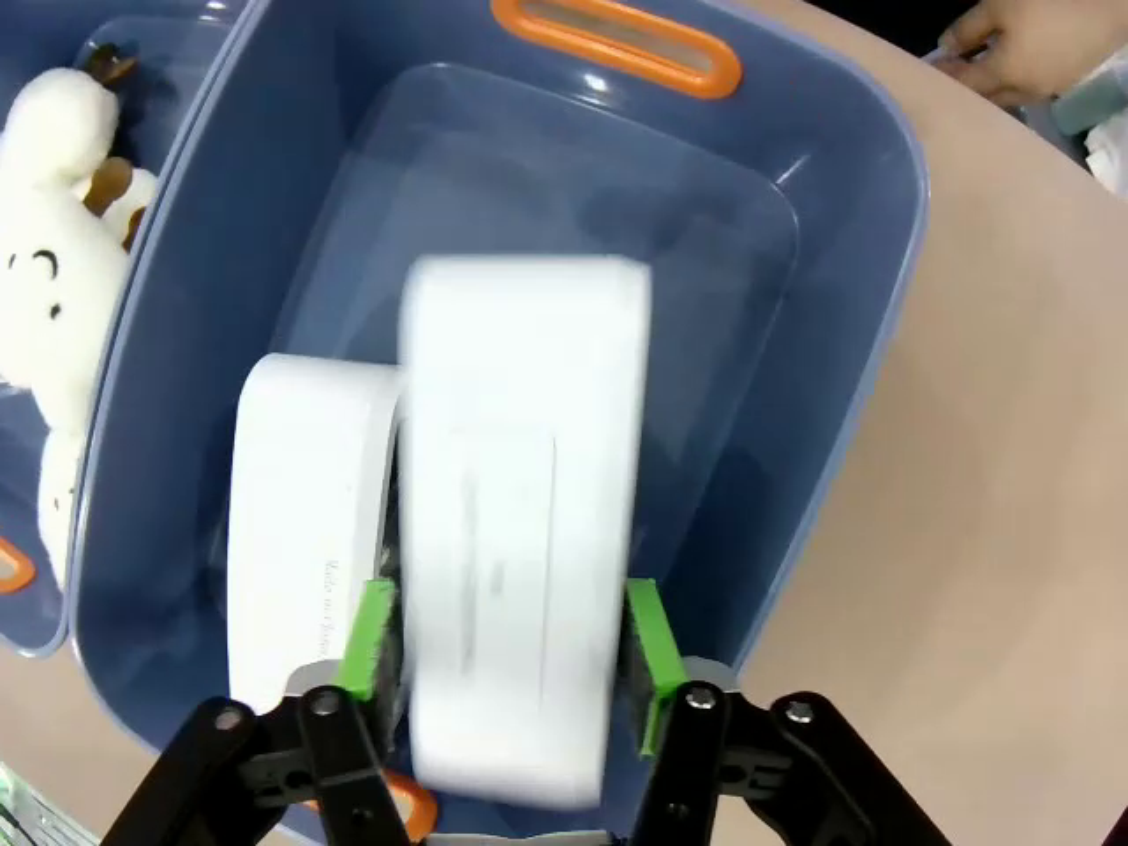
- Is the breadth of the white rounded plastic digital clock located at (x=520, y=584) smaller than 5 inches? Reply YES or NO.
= YES
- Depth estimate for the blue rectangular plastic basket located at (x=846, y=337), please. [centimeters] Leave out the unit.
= 15.5
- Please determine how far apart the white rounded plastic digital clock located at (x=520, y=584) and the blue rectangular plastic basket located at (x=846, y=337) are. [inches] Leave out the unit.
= 4.2
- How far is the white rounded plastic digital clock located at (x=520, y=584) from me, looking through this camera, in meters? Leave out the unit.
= 0.156
